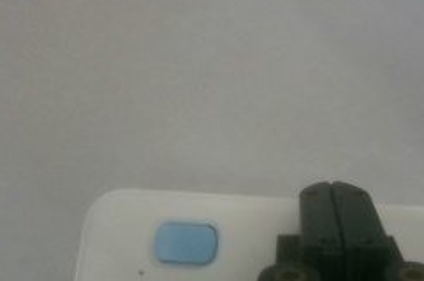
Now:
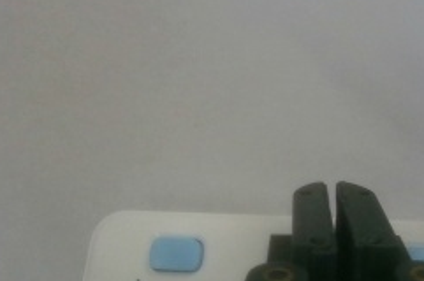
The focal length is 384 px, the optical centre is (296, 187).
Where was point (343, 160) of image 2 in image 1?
[375, 133]
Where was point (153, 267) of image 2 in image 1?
[159, 258]
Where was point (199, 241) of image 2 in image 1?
[213, 228]
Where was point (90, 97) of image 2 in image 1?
[81, 51]
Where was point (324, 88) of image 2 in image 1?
[354, 47]
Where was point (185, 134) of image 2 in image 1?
[192, 98]
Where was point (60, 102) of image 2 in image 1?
[46, 57]
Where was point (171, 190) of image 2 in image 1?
[177, 163]
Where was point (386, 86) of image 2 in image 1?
out of view
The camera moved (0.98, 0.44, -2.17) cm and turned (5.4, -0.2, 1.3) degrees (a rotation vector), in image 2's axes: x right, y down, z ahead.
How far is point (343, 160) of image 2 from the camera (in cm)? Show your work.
Same point in image 1: (375, 133)
Lens distortion: small
Without the rotation = (375, 133) rotated by (-5.4, 0.2, -1.3) degrees = (375, 168)
Shift in x = 375 - 343 = 32 px
Pixels from centre = 375 - 296 = 79 px
Depth = (focal length × move right - pixels from centre × move ahead) / shift = (384 × 0.98 - 79 × (-2.17)) / 32 = (376.32 - (-171.43)) / 32 = 547.75 / 32 = 17.1 cm
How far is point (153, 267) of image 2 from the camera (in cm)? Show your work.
Same point in image 1: (159, 258)
Lens distortion: small
Without the rotation = (159, 258) rotated by (-5.4, 0.2, -1.3) degrees = (160, 299)
Shift in y = 299 - 267 = 32 px
Pixels from centre = 299 - 187 = 112 px
Depth = (focal length × move down - pixels from centre × move ahead) / shift = (384 × 0.44 - 112 × (-2.17)) / 32 = (168.96 - (-243.04)) / 32 = 412 / 32 = 12.9 cm
